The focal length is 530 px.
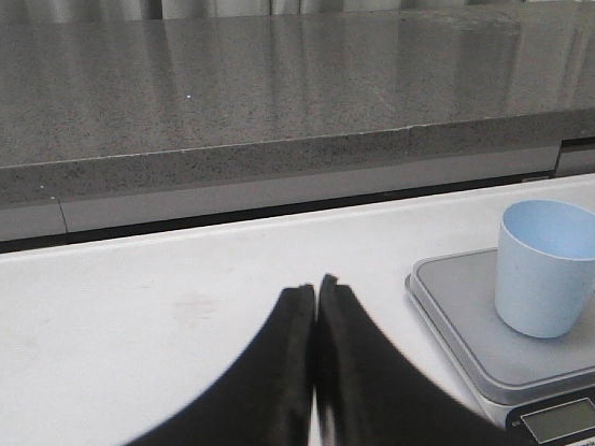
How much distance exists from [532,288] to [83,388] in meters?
0.33

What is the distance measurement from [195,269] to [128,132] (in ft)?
0.56

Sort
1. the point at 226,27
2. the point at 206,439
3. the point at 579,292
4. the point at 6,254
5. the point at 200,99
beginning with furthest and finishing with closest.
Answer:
the point at 226,27 → the point at 200,99 → the point at 6,254 → the point at 579,292 → the point at 206,439

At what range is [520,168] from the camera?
2.172 feet

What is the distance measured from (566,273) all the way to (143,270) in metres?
0.37

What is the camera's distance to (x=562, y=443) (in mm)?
339

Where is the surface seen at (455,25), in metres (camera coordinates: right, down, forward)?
(0.303, -0.379, 0.991)

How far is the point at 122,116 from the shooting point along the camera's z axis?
1.995ft

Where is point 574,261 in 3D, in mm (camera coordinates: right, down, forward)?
(178, 25, 337)

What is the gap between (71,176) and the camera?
524 mm

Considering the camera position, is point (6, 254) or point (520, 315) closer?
point (520, 315)

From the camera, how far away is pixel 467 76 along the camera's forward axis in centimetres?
72.3

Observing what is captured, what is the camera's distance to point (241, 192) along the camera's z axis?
58.1 centimetres

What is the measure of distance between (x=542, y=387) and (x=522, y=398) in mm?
16

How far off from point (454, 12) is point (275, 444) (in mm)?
1175

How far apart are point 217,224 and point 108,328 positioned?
17.8 cm

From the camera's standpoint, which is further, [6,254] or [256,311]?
[6,254]

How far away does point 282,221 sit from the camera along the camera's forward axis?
0.59 m

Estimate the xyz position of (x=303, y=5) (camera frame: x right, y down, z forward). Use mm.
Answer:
(14, -456, 1093)

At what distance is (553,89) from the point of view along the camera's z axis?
0.67 m

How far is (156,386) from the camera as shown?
16.08 inches

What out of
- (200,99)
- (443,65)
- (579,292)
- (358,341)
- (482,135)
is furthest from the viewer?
(443,65)

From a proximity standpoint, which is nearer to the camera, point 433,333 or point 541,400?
point 541,400
